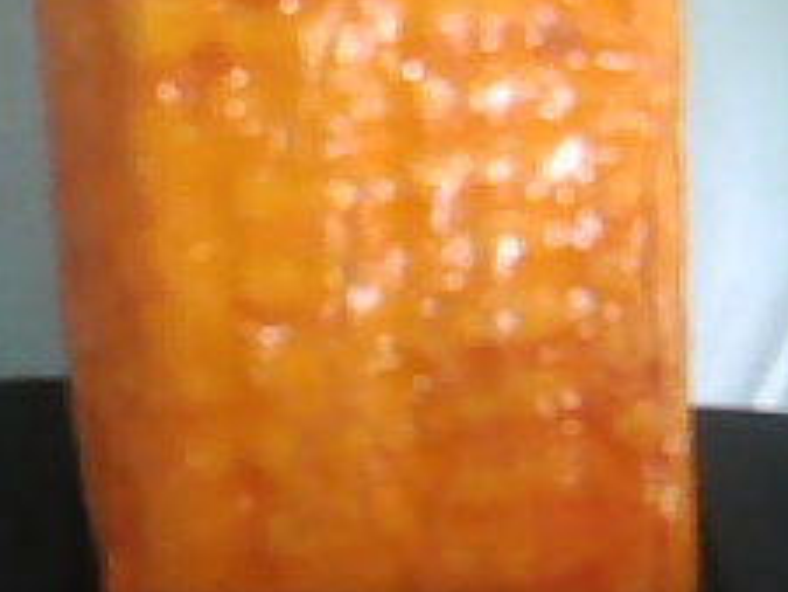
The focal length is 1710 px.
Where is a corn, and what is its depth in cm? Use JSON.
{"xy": [358, 1], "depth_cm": 8.3}
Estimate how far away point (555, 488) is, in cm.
8.7
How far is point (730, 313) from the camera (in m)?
0.141
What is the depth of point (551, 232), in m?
0.086
